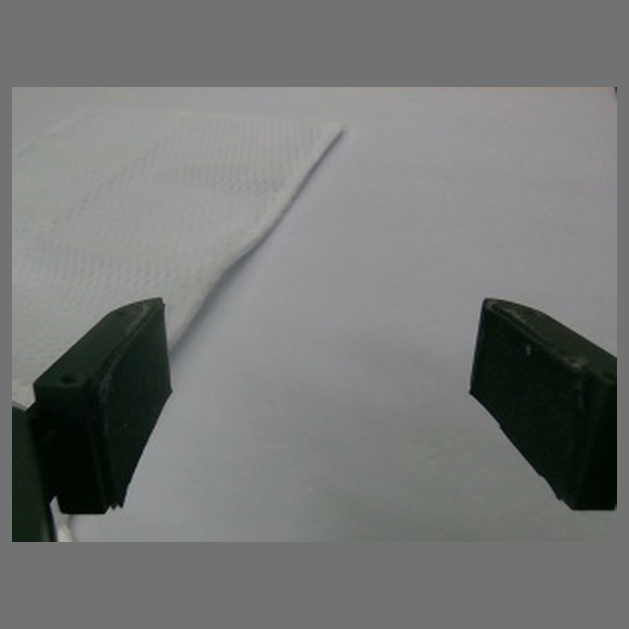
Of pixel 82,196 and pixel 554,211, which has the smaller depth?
Pixel 554,211, it seems.
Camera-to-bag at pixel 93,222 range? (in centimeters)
About 28.8cm from the camera.
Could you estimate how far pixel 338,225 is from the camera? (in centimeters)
It's 25.0cm away.
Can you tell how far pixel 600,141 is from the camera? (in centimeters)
28.1cm from the camera.
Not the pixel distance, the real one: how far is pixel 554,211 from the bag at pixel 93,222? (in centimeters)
Roughly 28.5cm.
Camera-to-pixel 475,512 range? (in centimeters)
I'd say 13.6cm.
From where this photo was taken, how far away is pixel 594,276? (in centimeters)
Depth: 20.0cm.
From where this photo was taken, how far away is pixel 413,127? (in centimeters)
Its depth is about 32.4cm.
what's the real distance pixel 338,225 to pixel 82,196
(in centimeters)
About 20.3cm apart.
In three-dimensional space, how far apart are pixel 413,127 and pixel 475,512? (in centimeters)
27.7cm
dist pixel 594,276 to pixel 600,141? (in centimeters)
Best guess: 13.5cm.
